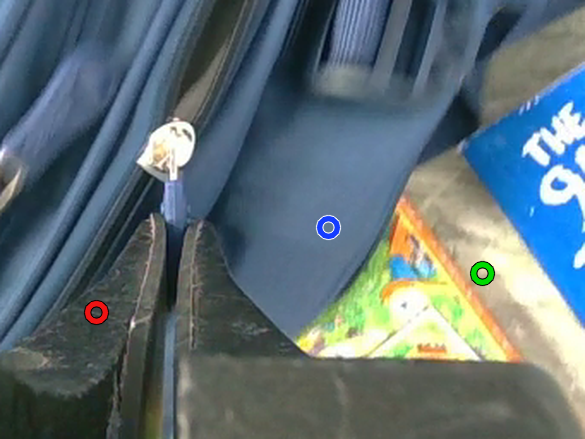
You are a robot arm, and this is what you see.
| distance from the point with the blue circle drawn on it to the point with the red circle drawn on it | 0.093m |
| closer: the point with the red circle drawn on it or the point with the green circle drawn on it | The point with the red circle drawn on it |
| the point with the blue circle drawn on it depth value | 0.176m |
